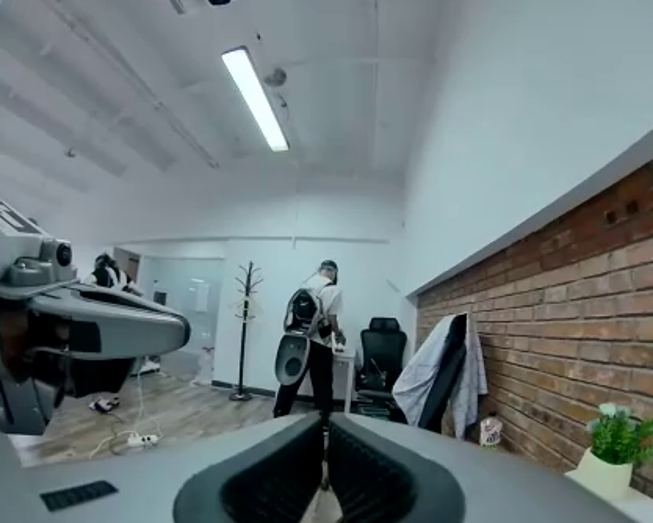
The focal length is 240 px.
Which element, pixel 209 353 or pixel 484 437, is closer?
pixel 484 437

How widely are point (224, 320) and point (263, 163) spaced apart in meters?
2.40

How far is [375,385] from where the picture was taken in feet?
6.73

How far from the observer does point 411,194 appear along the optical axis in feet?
8.71

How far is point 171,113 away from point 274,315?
2941 mm

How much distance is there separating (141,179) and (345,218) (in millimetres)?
3950

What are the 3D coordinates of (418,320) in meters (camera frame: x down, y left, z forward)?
(0.642, -1.042, 2.476)

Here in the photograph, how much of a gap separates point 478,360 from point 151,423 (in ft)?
8.20

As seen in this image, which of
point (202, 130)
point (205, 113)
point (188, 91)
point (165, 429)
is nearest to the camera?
point (165, 429)

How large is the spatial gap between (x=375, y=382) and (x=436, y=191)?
182.4cm

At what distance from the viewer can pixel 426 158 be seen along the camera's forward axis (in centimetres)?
199.1

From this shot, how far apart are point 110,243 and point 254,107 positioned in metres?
3.77

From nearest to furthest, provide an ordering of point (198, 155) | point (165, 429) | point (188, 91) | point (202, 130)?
point (165, 429) < point (188, 91) < point (202, 130) < point (198, 155)

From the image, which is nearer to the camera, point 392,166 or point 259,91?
point 259,91

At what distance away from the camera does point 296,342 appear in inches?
78.90

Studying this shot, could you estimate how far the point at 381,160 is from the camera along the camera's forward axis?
3.09 m

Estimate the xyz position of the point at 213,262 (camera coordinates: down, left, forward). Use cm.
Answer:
(-1.6, 166.6, 328.9)

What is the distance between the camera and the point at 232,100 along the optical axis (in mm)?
2420

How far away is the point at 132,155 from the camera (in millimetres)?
3319

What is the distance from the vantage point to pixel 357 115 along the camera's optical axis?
8.140 feet

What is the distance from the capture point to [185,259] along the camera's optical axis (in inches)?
132.45

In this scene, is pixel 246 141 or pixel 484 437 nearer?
pixel 484 437

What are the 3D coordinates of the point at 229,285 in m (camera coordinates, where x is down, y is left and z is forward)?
(0.311, 1.323, 3.046)
